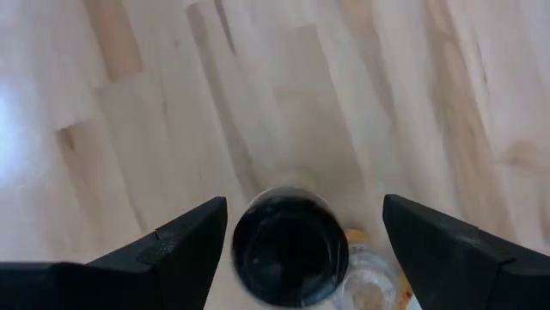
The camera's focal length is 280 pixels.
Work out where to send the fingers, relative to themselves, to reach the black-capped jar at (290, 248). In centimeters, please. Just the number. Positive means right and up and forward.
-0.5, -0.9, -1.5
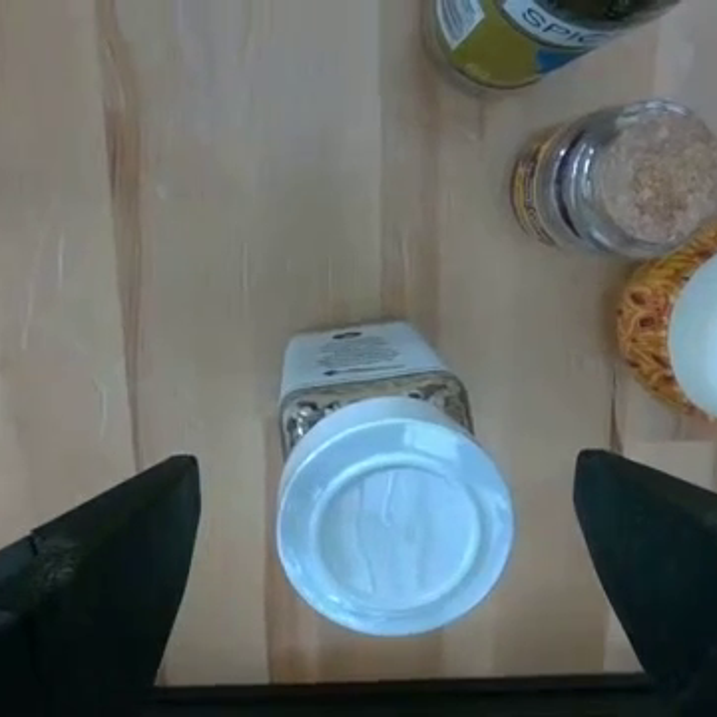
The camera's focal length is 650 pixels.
Work out where to send the fingers, relative to themselves, to reach the white-capped jar at (391, 496). In centimeters, please. Just the number. Count right and up and forward as positive.
0.2, -0.6, 0.3
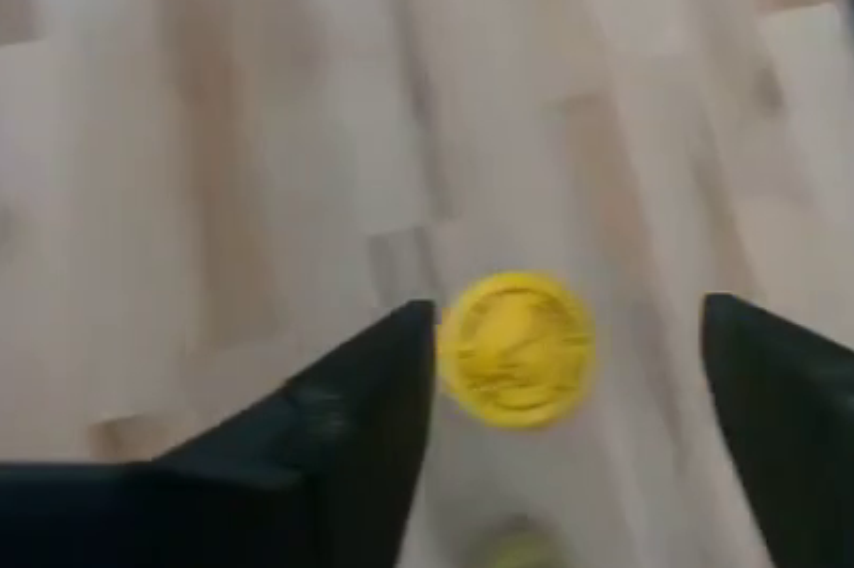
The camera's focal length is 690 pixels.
Work out where to send the fingers, relative to themselves, to reach the yellow lid at (515, 349). In centimeters, please. Just the number. Positive means right and up and forward.
-0.5, -5.8, 8.6
